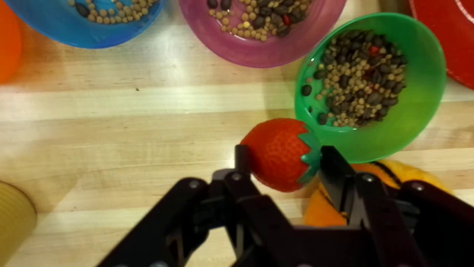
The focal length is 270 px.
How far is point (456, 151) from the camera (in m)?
0.29
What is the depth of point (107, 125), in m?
0.26
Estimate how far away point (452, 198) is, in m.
0.11
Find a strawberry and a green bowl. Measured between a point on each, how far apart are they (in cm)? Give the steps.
Strawberry: at (277, 155), depth ≈ 14.9 cm
Green bowl: at (422, 108), depth ≈ 22.8 cm
Offset in the image plane ≈ 13.7 cm
Depth offset = 22.8 − 14.9 = 7.9 cm
Distance = √(offset in the image plane² + depth offset²) = √(13.7² + 7.9²) = 15.8 cm
